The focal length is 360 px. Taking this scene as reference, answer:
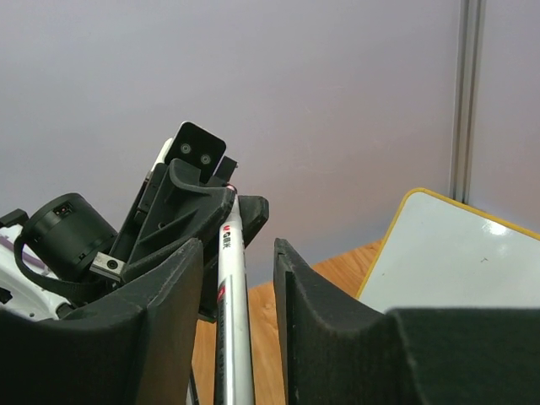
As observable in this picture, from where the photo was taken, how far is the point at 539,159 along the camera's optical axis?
0.709m

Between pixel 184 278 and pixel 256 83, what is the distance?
1.956ft

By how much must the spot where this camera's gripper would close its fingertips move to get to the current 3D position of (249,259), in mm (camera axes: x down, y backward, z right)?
(105, -638, -32)

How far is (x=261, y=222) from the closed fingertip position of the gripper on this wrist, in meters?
0.017

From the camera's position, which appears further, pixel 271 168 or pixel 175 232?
pixel 271 168

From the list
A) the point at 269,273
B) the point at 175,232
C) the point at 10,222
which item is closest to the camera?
the point at 175,232

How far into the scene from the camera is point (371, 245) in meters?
0.821

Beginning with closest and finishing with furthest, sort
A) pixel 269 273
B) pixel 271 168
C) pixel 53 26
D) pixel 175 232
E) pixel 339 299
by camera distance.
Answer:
1. pixel 339 299
2. pixel 175 232
3. pixel 53 26
4. pixel 271 168
5. pixel 269 273

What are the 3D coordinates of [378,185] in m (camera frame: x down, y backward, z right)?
(-0.039, -0.832, 0.244)

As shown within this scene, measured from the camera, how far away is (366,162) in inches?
31.38

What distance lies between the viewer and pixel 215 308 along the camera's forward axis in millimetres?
199

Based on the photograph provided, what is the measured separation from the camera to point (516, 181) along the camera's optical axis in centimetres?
77.0

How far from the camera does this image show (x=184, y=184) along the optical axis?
0.208 meters

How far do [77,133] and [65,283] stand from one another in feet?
1.312

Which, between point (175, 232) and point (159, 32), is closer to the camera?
point (175, 232)

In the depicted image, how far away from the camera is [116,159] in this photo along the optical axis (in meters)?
0.621

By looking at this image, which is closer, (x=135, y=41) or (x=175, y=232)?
(x=175, y=232)

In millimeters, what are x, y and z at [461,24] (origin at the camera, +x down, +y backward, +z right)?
(-357, -740, 384)

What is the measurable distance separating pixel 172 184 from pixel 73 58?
44.7 centimetres

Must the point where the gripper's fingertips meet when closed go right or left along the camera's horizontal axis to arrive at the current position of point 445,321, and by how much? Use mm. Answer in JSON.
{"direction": "right", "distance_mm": 30}

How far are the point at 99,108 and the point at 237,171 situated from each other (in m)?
0.267

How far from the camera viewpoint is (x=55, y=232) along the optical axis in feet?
0.883

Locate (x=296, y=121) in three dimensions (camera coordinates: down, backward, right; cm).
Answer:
(-15.6, -70.6, 5.1)

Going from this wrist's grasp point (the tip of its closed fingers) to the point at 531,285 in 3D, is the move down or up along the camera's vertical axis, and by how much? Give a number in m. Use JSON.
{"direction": "down", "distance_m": 0.068}

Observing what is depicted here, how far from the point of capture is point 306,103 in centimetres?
69.8

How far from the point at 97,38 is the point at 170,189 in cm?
44.5

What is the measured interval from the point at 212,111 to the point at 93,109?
7.80 inches
